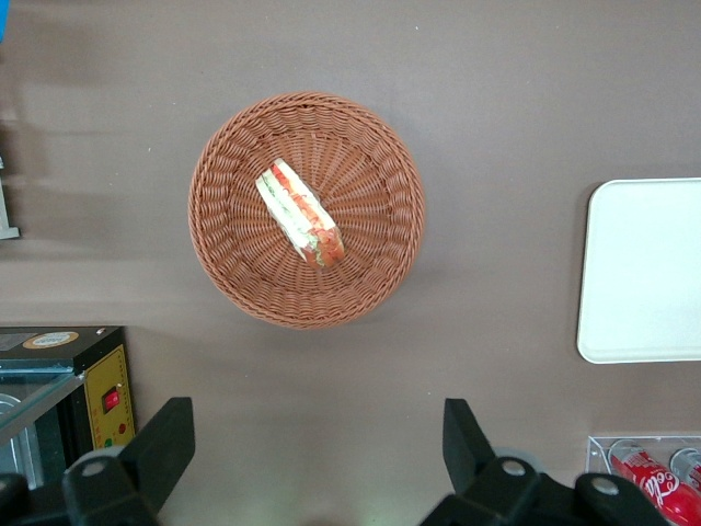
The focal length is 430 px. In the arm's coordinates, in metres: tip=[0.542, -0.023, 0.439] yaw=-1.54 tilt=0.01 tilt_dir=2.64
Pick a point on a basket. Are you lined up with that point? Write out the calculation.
Basket: at (378, 258)
Spot straight below the gripper: (344, 253)
Error right in the picture: about 0.046 m
Error up in the picture: about -0.006 m
Picture right, in the arm's axes = (cos(yaw), sin(yaw)) = (cos(-1.54), sin(-1.54)) = (0.031, -1.000)
Picture up, in the arm's axes = (-sin(yaw), cos(yaw)) = (1.000, 0.031)
Move = error right * picture right + error up * picture up = 0.046 * (0.031, -1.000) + (-0.006) * (1.000, 0.031) = (-0.005, -0.046) m
New position = tip + move = (0.542, -0.023) + (-0.005, -0.046) = (0.537, -0.069) m
Length of the move = sqrt((-0.005)^2 + (-0.046)^2) = 0.046 m
Lined up (within 0.02 m)? 0.046 >= 0.02, so no
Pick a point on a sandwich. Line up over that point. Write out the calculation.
Sandwich: at (299, 214)
Spot straight below the gripper: (344, 253)
Error right in the picture: about -0.048 m
Error up in the picture: about 0.058 m
Picture right, in the arm's axes = (cos(yaw), sin(yaw)) = (cos(-1.54), sin(-1.54)) = (0.031, -1.000)
Picture up, in the arm's axes = (-sin(yaw), cos(yaw)) = (1.000, 0.031)
Move = error right * picture right + error up * picture up = -0.048 * (0.031, -1.000) + 0.058 * (1.000, 0.031) = (0.057, 0.050) m
New position = tip + move = (0.542, -0.023) + (0.057, 0.050) = (0.599, 0.027) m
Length of the move = sqrt(0.057^2 + 0.050^2) = 0.076 m
Lined up to begin with (within 0.02 m)? 0.076 >= 0.02, so no
